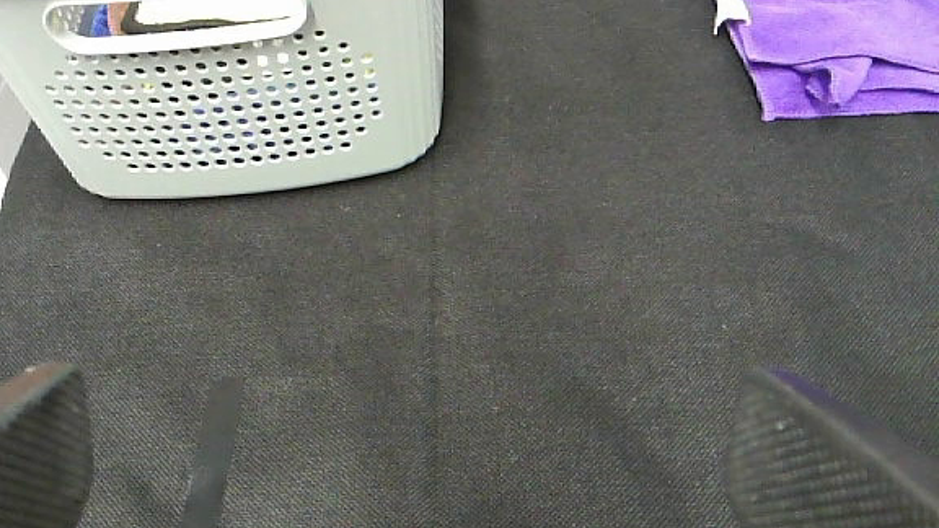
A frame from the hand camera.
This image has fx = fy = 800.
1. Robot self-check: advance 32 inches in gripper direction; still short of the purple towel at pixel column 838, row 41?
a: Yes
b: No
b
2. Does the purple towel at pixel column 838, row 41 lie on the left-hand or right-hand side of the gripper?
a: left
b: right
b
